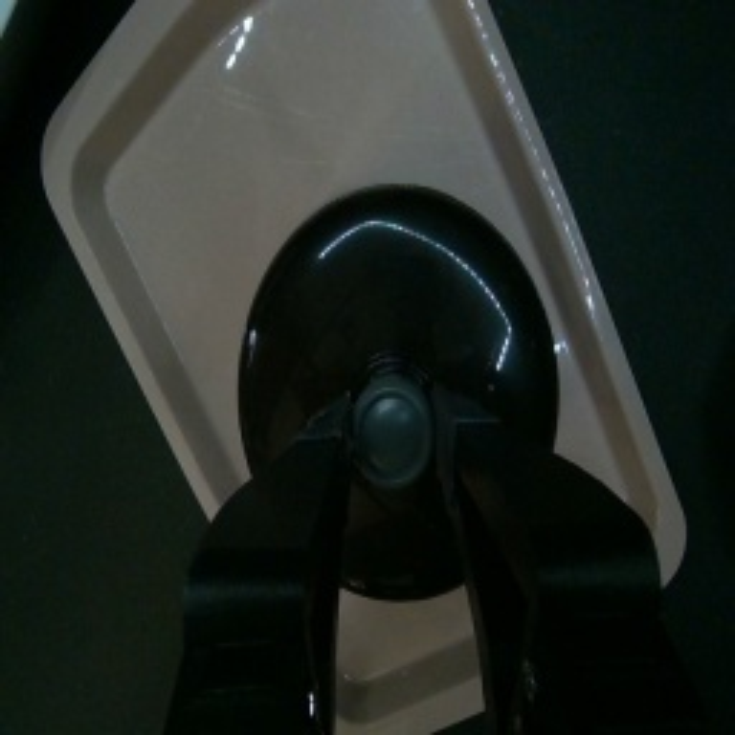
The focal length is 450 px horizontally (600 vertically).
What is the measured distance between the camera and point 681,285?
142mm

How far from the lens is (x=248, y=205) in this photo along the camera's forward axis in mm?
152

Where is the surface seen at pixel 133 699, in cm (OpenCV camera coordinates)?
(-10.0, 10.6, 18.9)

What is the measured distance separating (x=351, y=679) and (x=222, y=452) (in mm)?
81

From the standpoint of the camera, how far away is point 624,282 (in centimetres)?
14.5

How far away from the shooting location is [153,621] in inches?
7.19

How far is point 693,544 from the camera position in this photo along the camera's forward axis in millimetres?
156

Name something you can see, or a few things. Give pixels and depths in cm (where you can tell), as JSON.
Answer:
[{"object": "pink tray", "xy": [173, 173], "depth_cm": 15.3}, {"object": "pot lid", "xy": [391, 374]}]

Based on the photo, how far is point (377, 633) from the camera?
0.547ft

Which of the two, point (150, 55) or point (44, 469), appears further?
point (44, 469)

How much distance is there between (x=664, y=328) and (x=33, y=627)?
9.92 inches

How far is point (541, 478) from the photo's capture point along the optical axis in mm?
90

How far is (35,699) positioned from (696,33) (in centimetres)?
30.3

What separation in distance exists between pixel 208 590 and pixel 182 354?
10.4cm

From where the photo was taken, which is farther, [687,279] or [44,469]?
[44,469]

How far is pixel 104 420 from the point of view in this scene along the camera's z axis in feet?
0.553

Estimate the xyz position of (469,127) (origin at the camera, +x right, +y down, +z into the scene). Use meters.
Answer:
(0.031, -0.056, 0.142)
